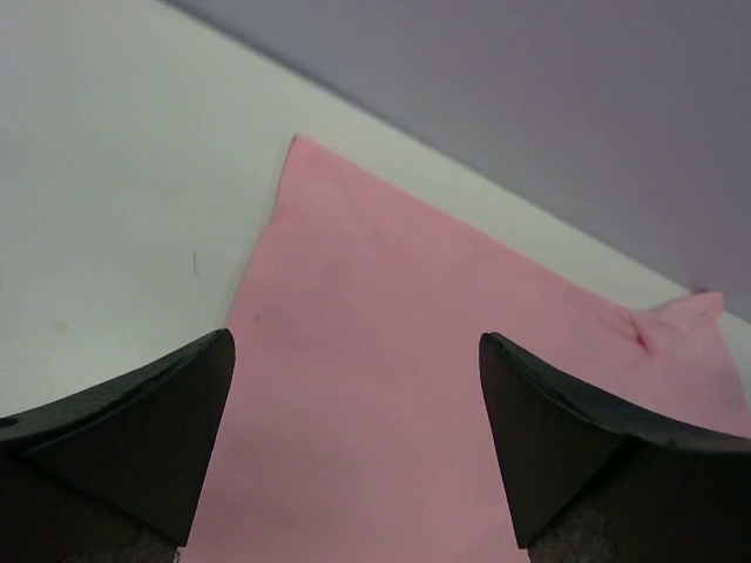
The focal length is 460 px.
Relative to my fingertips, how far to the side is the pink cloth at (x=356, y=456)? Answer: 0.7 cm to the left.
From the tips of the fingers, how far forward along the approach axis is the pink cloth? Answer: 3.1 cm.
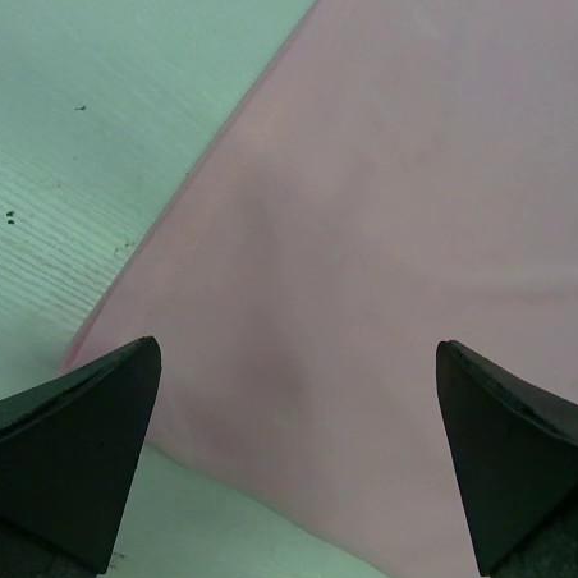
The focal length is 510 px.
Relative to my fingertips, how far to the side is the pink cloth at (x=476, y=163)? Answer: 10.0 cm to the right.
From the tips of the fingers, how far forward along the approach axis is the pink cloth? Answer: 17.2 cm.
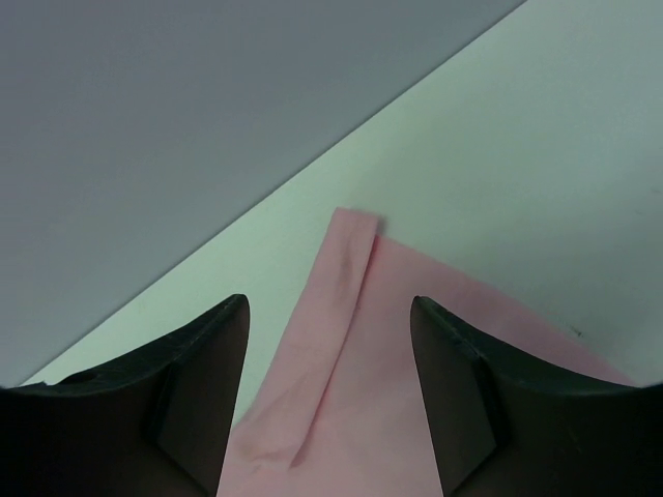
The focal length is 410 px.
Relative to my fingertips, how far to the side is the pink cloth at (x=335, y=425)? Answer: 0.6 cm to the right.
